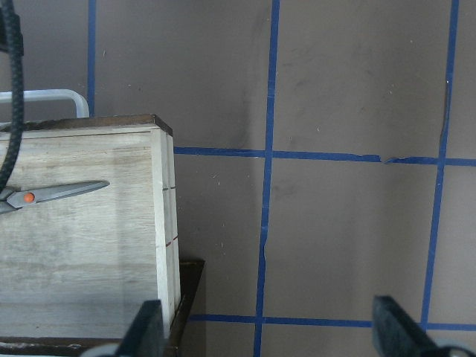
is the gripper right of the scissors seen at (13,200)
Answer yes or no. yes
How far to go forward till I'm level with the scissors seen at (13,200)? 197 millimeters
